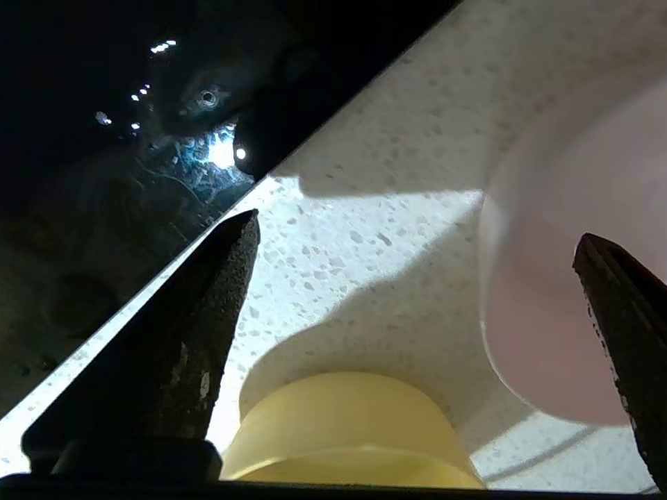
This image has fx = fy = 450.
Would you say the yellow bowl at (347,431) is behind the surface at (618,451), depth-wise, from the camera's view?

nope

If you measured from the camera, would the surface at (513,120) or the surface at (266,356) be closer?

the surface at (513,120)

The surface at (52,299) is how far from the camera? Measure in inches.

6.8 inches

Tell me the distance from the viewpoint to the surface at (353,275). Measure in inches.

6.9 inches

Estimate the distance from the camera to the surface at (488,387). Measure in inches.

8.4 inches

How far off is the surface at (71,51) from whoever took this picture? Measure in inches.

5.1 inches

